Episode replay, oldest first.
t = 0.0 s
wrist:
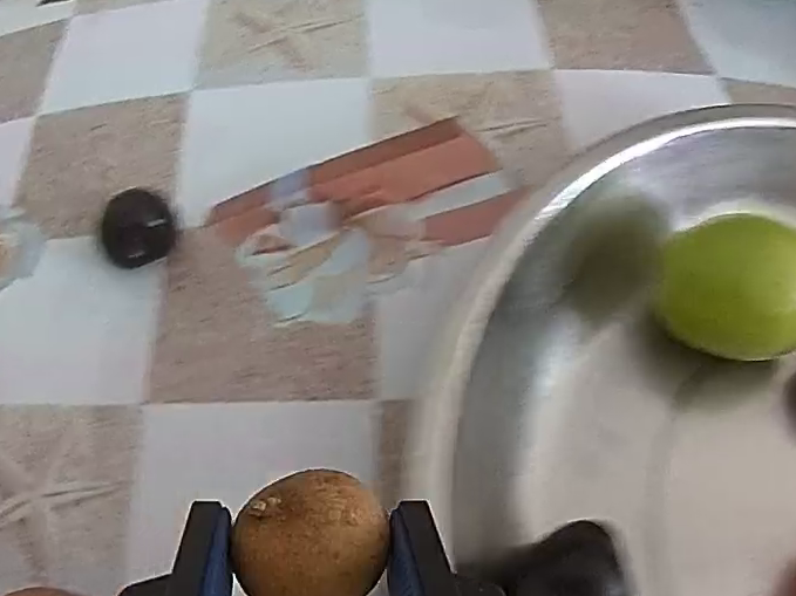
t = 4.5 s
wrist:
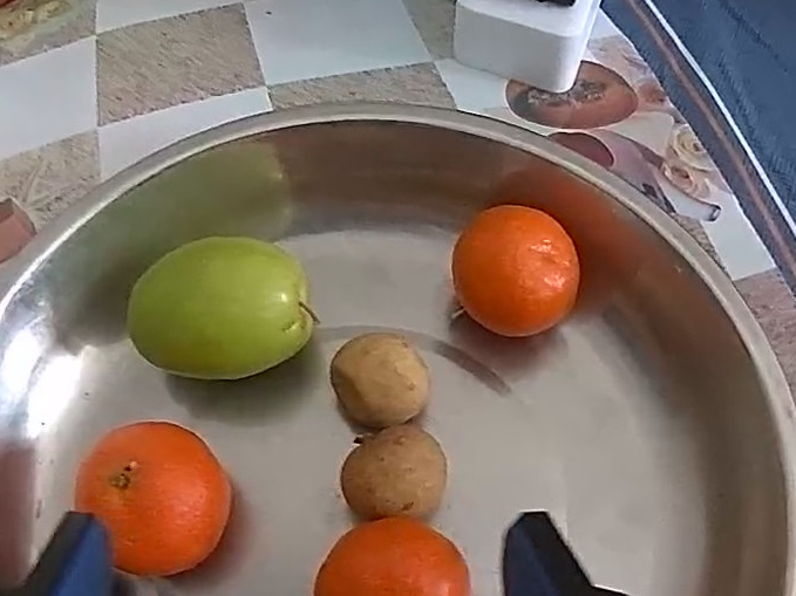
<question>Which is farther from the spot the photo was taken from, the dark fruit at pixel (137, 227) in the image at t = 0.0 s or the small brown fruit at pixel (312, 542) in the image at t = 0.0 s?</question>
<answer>The dark fruit is farther.</answer>
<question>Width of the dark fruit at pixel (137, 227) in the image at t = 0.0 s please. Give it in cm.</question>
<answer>Maybe 2.6 centimetres.</answer>
